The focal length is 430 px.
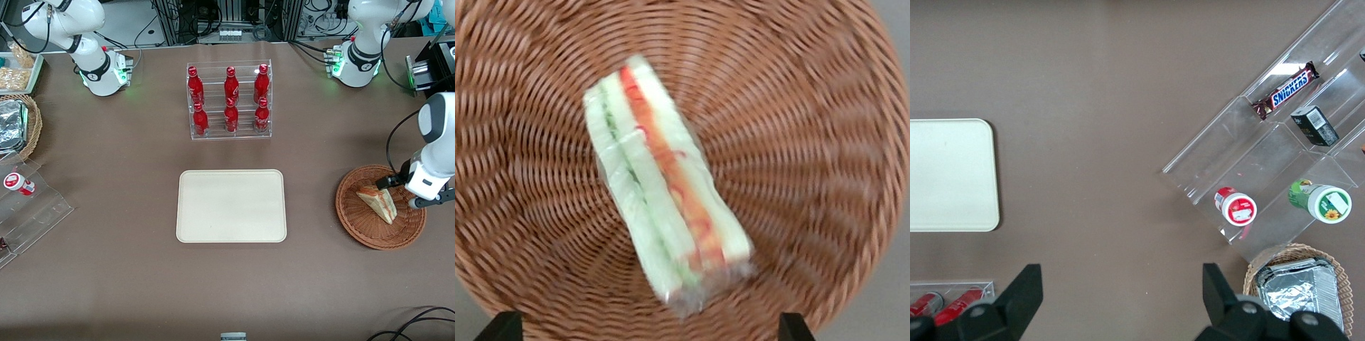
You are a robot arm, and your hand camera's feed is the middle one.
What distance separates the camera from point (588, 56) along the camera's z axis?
286mm

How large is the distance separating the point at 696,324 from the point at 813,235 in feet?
0.34

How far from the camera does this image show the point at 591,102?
0.816 ft

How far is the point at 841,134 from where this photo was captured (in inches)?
11.09

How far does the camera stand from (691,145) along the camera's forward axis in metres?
0.23

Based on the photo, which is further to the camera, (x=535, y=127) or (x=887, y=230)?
(x=535, y=127)

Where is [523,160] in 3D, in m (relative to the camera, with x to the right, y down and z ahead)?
(-0.109, -0.007, 0.298)

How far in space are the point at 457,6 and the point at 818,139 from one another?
0.757ft

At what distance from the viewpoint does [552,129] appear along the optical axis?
29.2 cm

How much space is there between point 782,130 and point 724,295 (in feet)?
0.42

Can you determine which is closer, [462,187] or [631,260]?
[462,187]

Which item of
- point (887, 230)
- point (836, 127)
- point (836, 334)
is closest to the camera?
point (887, 230)

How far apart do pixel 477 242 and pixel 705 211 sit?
0.541ft

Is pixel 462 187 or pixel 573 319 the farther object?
pixel 573 319

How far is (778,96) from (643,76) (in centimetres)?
9.8

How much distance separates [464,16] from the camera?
237 mm

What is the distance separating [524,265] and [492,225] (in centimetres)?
3.5

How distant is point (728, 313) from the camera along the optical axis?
0.31m

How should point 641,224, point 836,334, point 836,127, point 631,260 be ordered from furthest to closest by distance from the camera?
1. point 836,334
2. point 631,260
3. point 836,127
4. point 641,224

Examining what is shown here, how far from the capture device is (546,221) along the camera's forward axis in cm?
30.6

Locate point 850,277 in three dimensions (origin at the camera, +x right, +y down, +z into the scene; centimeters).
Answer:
(10.5, 6.7, 26.8)

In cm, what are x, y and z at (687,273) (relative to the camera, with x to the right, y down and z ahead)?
(0.2, 4.5, 18.8)

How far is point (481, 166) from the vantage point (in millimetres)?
285
